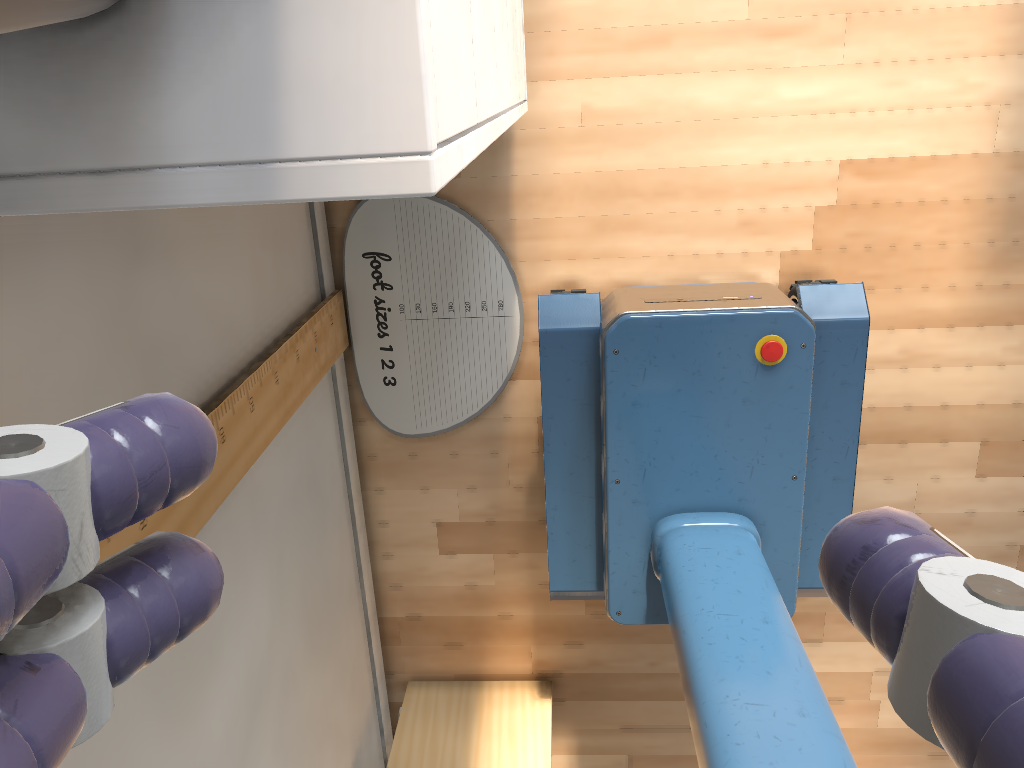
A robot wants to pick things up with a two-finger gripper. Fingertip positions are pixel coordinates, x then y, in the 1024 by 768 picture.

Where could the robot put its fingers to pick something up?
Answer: [[746, 360], [796, 339]]

